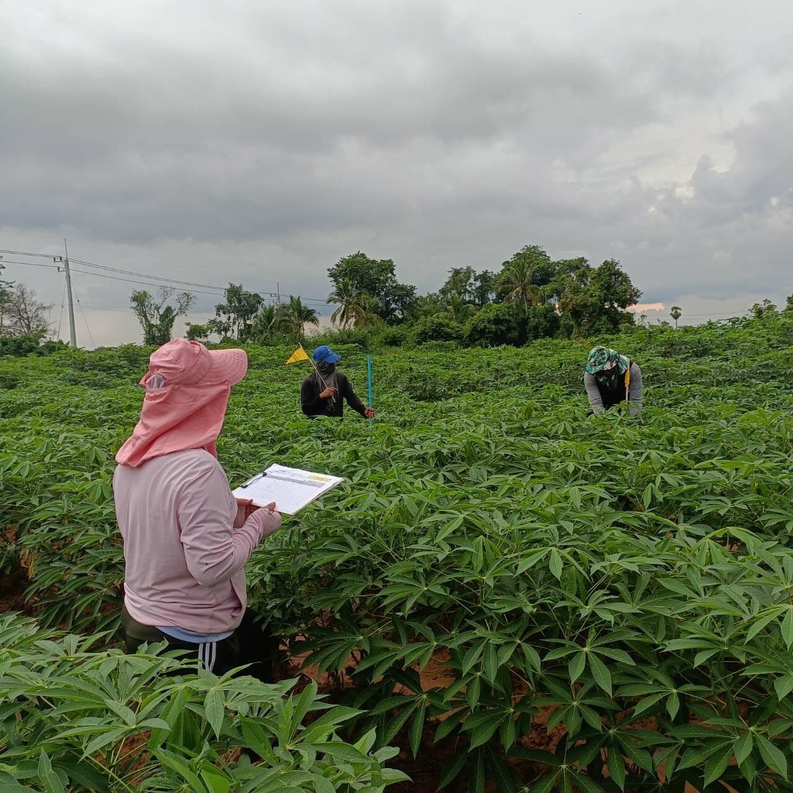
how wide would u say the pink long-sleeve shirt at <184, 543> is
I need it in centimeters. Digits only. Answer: 45.8
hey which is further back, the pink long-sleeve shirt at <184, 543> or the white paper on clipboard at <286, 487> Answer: white paper on clipboard
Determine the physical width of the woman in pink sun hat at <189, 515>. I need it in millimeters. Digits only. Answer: 406
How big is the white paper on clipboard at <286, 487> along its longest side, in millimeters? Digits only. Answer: 316
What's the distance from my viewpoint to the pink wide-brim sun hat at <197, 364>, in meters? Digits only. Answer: 2.023
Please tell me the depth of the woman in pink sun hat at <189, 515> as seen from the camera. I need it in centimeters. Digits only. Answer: 193.6
